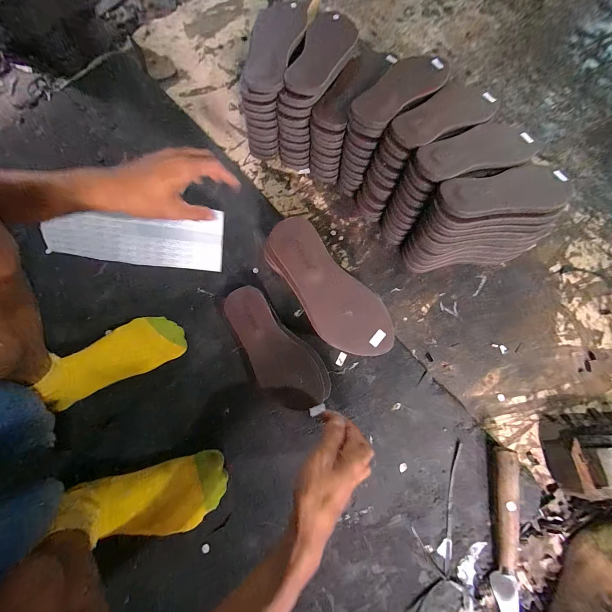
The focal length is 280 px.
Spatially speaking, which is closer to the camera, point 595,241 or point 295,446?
point 295,446

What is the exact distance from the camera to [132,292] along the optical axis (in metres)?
0.50

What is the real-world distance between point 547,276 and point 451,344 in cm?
25.2

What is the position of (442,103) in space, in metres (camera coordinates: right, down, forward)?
(0.239, -0.355, 0.483)

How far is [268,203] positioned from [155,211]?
0.975ft

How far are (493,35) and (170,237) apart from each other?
39.35 inches

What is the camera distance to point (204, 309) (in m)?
0.52

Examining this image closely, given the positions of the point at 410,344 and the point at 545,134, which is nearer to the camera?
the point at 410,344

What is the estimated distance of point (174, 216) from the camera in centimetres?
35.2

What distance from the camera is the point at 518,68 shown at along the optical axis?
2.348ft

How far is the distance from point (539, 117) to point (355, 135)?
56.0cm

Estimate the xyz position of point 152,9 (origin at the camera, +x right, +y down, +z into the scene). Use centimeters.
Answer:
(-41.2, -79.5, 73.9)

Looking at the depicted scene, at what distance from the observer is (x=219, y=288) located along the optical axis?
529mm

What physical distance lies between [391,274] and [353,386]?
0.23 m

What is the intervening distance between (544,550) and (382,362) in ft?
1.17

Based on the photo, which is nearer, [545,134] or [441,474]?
[441,474]

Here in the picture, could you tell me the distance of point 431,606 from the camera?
1.297ft

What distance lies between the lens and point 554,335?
514mm

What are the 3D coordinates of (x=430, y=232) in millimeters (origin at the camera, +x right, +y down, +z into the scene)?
(207, -122, 459)

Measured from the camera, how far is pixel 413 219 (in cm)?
49.6

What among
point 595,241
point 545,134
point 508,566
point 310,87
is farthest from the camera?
point 545,134

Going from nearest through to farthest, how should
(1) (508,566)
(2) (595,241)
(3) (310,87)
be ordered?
(1) (508,566) < (3) (310,87) < (2) (595,241)

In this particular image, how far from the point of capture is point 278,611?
249 millimetres
